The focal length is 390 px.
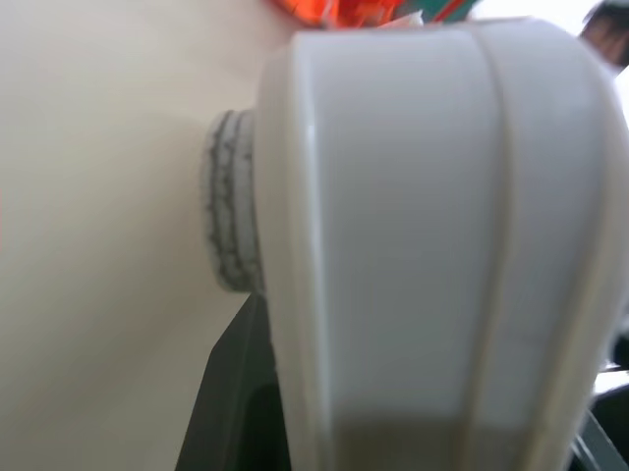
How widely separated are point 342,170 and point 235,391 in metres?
0.038

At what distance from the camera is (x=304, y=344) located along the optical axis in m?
0.049

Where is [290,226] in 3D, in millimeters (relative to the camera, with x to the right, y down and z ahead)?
(-3, -1, 46)

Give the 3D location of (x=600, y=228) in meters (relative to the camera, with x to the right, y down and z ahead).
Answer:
(0.032, -0.001, 0.043)

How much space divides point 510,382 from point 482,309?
1.1 cm

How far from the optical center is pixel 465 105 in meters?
0.045

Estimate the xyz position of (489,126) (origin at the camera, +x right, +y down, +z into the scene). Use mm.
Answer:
(20, -13, 44)

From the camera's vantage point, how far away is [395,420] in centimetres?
5.2

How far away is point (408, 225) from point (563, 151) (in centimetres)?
1.9

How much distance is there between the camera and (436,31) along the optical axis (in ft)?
0.163

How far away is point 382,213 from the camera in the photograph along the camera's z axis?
0.045 metres

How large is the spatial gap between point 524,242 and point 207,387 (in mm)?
52

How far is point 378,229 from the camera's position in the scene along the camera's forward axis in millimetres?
45

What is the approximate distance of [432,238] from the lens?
0.045 meters

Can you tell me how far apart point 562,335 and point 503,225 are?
0.016m

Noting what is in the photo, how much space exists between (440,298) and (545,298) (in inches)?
0.50

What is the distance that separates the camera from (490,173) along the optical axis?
44 millimetres

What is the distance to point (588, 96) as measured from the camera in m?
0.043
